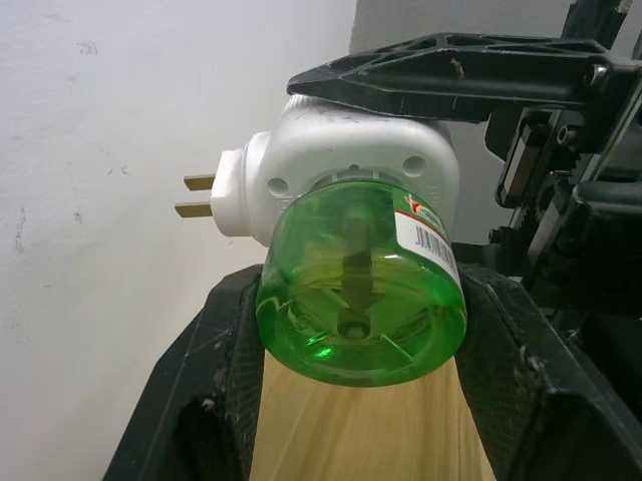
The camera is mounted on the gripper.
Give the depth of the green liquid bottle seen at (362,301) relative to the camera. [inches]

2.9in

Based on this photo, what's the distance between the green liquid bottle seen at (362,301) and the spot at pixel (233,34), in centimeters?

28.1cm

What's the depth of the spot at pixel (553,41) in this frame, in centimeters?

9.1cm

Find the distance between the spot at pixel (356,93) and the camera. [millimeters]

89mm

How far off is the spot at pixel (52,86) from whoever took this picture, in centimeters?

16.6cm

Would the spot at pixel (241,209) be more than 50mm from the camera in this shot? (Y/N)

Y

